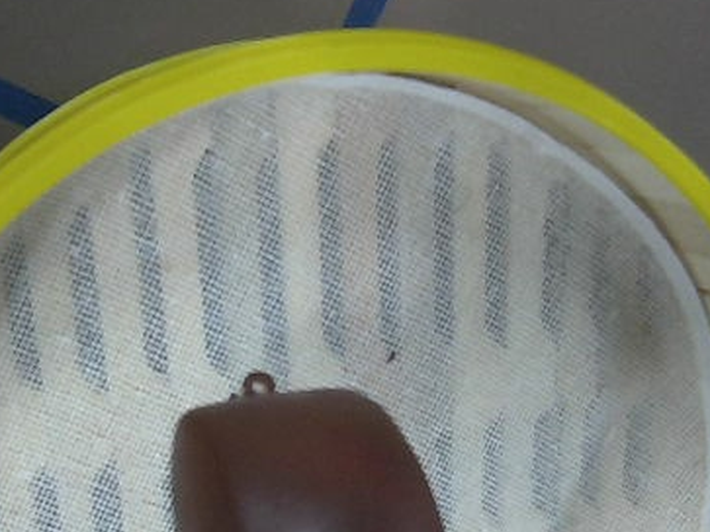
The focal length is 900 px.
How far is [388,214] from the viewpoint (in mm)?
210

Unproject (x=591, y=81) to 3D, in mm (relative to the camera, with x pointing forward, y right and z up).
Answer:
(313, 79, 62)

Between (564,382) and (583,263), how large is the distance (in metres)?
0.031

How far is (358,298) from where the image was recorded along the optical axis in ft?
0.700

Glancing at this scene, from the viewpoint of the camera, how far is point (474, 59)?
17.5 cm

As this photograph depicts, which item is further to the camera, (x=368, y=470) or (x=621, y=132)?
(x=621, y=132)

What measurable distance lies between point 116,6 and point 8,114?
0.145 ft

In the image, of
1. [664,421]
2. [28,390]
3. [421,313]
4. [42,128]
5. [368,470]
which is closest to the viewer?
[368,470]

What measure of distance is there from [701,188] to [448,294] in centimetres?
6.1

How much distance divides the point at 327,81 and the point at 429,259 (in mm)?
49

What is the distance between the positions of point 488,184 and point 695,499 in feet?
0.341

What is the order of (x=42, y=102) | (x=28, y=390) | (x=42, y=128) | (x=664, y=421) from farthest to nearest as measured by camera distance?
(x=42, y=102) > (x=664, y=421) > (x=28, y=390) > (x=42, y=128)

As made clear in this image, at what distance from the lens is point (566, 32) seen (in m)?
0.308

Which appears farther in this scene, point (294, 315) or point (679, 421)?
point (679, 421)

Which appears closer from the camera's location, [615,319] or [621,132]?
[621,132]

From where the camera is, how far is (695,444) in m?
0.237

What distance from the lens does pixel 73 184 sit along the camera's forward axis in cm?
18.5

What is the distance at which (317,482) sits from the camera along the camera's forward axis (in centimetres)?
14.0

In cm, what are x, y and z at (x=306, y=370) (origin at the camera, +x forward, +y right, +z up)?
(21.4, -1.2, -2.5)

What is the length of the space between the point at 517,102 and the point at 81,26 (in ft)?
0.460

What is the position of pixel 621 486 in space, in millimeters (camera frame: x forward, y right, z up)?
(243, 72, -60)

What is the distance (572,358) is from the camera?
0.232m

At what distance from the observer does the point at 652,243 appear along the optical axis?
219 mm
